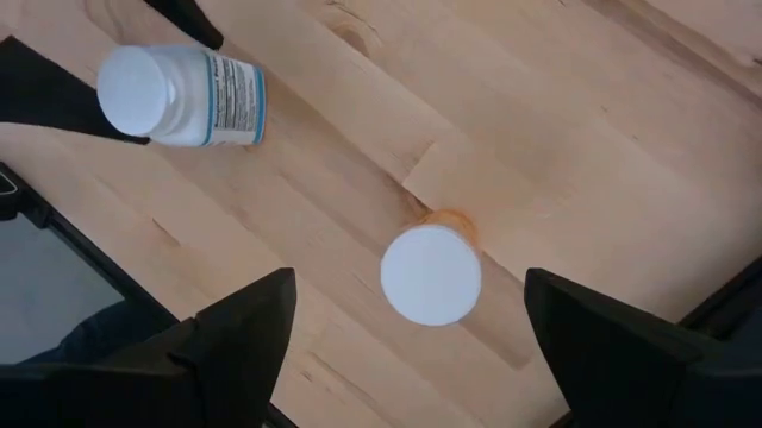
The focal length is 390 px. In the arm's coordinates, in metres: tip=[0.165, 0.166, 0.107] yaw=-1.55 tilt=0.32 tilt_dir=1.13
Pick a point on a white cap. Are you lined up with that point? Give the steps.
White cap: pixel (431, 274)
Going straight down, the gripper lands at: (443, 231)
Gap right in the image ≈ -0.004 m
Gap up in the image ≈ -0.019 m
Image right, in the arm's axes = (cos(yaw), sin(yaw)) = (cos(-1.55), sin(-1.55)) = (0.021, -1.000)
Image up, in the arm's axes = (-sin(yaw), cos(yaw)) = (1.000, 0.021)
Move = gap right · image right + gap up · image up = -0.004 · (0.021, -1.000) + (-0.019) · (1.000, 0.021) = (-0.019, 0.004) m
New position = tip + move = (0.165, 0.166) + (-0.019, 0.004) = (0.146, 0.170) m
Length of the move = √((-0.019)² + 0.004²) = 0.019 m
Lined up (within 0.02 m)? 0.019 < 0.02, so yes
